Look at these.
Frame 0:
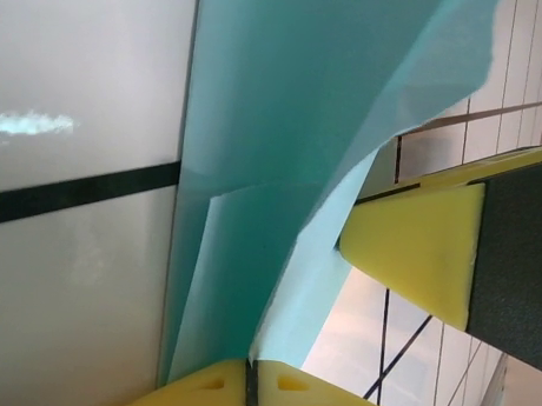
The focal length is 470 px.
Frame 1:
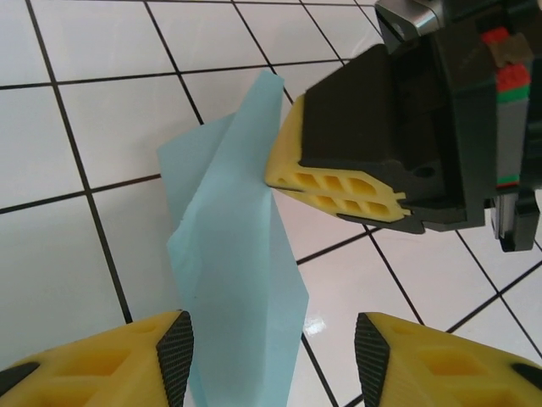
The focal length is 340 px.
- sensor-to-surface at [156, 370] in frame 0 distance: 0.08 metres.
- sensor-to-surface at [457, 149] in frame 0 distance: 0.24 metres.
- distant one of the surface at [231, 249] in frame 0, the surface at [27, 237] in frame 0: The surface at [231, 249] in frame 0.
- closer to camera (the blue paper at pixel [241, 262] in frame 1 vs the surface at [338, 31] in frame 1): The blue paper at pixel [241, 262] in frame 1.
